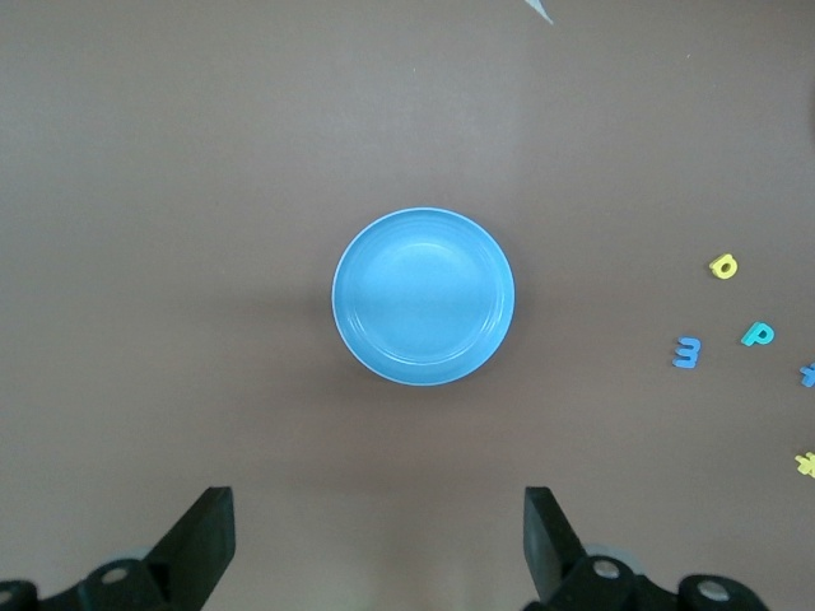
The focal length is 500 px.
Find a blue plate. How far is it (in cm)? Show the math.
Location: (423, 297)
Edge pixels: (331, 296), (515, 296)
Size in pixels = 515 - 331 = 184 px
True size ~ 19.8 cm
Depth = focal length * true size / size in pixels = 500 * 19.8 / 184 = 53.8 cm
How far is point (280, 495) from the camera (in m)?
0.608
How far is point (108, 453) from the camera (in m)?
0.589
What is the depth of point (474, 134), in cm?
51.9
